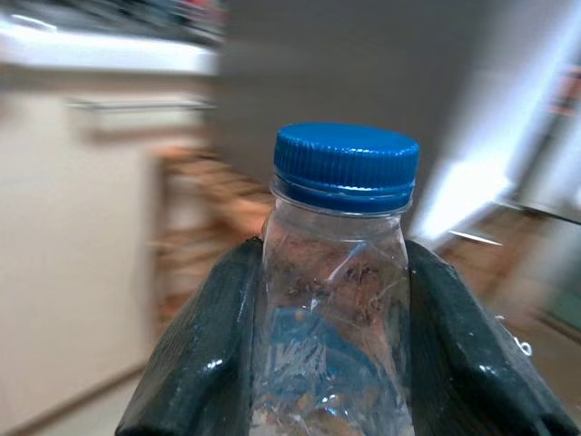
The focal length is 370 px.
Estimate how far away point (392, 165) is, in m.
0.069
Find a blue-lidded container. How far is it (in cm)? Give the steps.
Location: (318, 300)
Edge pixels: (263, 278), (407, 281)
Span in pixels = √((407 - 263)² + (281 - 278)²) = 144 px
Real span ≈ 3.2 cm
Depth = focal length × real span / span in pixels = 370 × 3.2 / 144 = 8.2 cm
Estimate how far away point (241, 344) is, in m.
0.063
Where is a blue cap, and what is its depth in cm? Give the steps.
Location: (338, 167)
Edge pixels: (274, 157), (414, 177)
Span in pixels = √((414 - 274)² + (177 - 157)²) = 141 px
Real span ≈ 2.8 cm
Depth = focal length × real span / span in pixels = 370 × 2.8 / 141 = 7.3 cm
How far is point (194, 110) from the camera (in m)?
0.625
